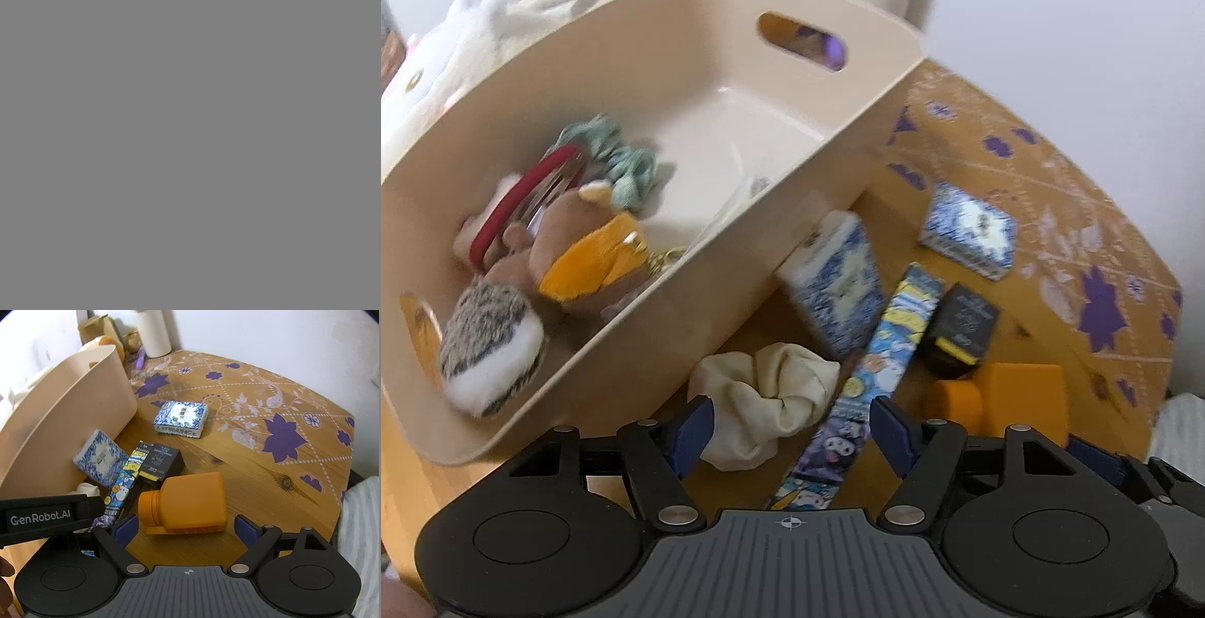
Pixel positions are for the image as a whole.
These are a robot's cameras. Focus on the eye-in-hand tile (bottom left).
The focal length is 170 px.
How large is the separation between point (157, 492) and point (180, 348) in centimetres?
39.1

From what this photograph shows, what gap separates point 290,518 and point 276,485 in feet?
0.131

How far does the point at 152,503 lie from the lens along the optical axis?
15.6 centimetres

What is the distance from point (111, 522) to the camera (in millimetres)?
168

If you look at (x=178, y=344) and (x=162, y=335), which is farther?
(x=178, y=344)

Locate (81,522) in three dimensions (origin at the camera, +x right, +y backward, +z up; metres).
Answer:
(-0.059, -0.082, -0.025)

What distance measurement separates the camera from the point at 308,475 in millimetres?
178

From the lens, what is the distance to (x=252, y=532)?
99 millimetres

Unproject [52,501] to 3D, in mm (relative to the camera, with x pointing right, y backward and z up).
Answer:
(-67, -68, -12)

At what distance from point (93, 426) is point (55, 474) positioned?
7.3cm

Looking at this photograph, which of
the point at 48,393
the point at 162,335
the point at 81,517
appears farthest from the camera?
the point at 162,335

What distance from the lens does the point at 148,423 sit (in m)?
0.252

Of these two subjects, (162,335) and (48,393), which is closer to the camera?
(48,393)

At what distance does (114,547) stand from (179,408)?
19.7 cm

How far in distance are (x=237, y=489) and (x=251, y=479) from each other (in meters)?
0.021

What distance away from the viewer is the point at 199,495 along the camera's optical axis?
150 millimetres

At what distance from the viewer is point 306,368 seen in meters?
0.216

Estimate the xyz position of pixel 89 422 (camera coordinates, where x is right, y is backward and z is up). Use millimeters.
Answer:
(-115, -178, 63)

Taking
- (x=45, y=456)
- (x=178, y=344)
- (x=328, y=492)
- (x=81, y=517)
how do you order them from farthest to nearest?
(x=178, y=344) → (x=328, y=492) → (x=45, y=456) → (x=81, y=517)

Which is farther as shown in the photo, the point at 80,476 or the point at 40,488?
the point at 80,476

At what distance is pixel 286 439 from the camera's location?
203mm

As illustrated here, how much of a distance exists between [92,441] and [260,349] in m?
0.322

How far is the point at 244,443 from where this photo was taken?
0.689 feet
